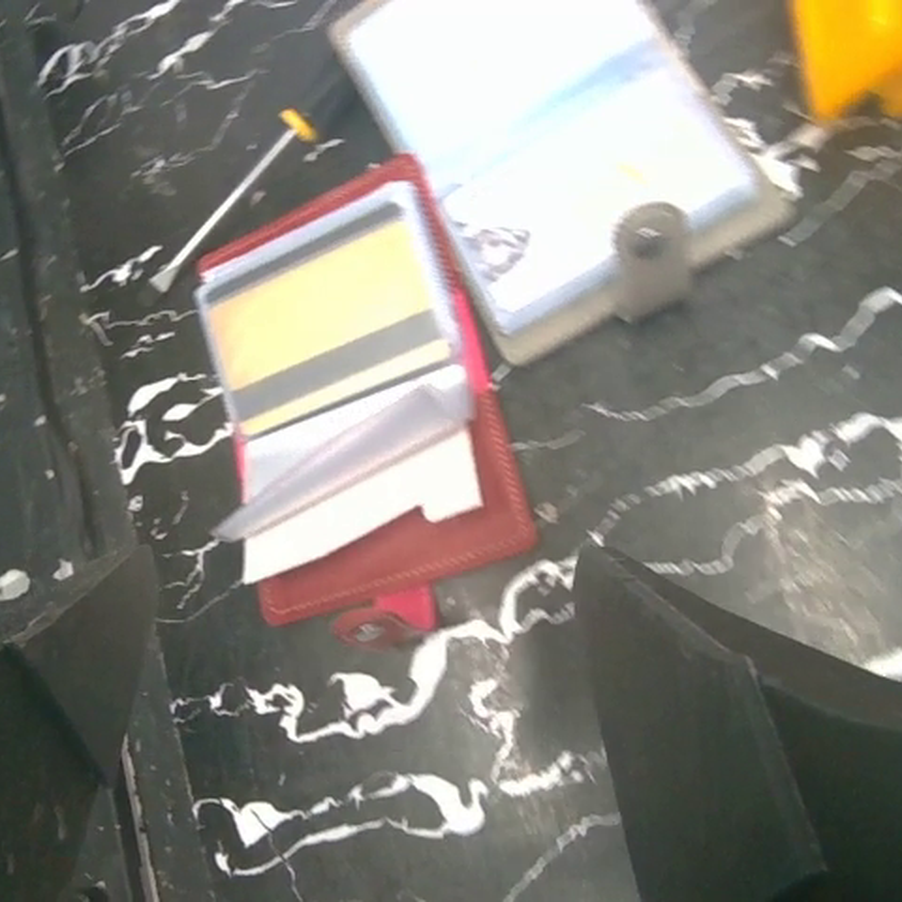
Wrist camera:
Along the tool axis, the red card holder located at (414, 553) sits beyond the tool tip by 2.9 inches.
Horizontally, the red card holder located at (414, 553) is offset from the gripper to the right.
